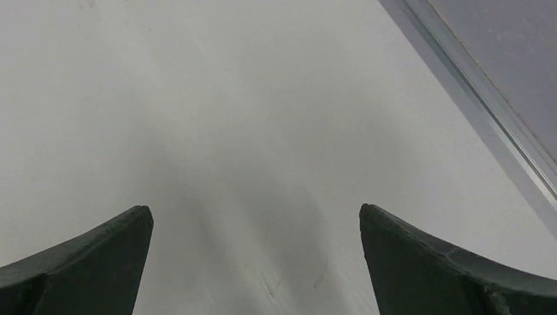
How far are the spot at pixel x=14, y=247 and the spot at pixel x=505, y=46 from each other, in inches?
about 13.4 in
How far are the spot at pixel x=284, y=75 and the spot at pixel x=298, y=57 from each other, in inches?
about 0.6 in
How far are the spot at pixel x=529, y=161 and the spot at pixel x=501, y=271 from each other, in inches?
about 8.2 in
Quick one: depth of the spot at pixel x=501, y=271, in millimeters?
about 83 mm
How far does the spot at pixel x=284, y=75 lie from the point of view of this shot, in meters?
about 0.222 m
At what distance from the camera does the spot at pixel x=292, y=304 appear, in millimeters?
about 178 mm
